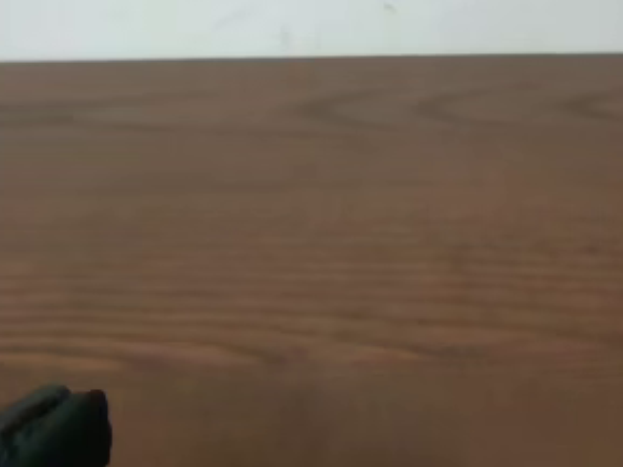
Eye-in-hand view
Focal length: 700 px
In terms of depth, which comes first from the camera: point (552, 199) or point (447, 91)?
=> point (552, 199)
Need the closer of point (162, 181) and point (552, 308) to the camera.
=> point (552, 308)
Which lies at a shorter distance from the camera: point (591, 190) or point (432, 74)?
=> point (591, 190)
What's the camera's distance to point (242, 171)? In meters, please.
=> 0.467 metres
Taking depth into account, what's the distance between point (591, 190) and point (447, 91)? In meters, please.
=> 0.165 metres
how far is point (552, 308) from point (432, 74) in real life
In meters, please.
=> 0.285 metres
